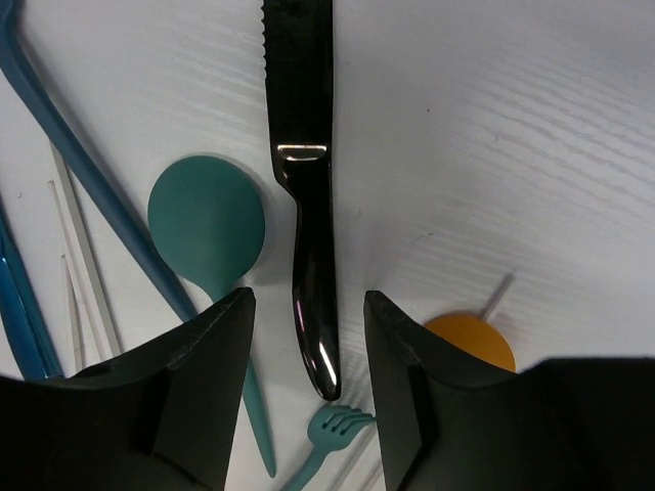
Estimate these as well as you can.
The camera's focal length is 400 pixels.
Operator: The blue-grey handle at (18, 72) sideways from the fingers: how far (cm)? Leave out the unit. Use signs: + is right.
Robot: -8.5
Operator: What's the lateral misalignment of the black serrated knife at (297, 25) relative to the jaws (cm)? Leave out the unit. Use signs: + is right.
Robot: -0.2
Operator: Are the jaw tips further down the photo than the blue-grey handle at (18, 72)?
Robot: yes
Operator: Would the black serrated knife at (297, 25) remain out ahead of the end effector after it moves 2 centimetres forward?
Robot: yes
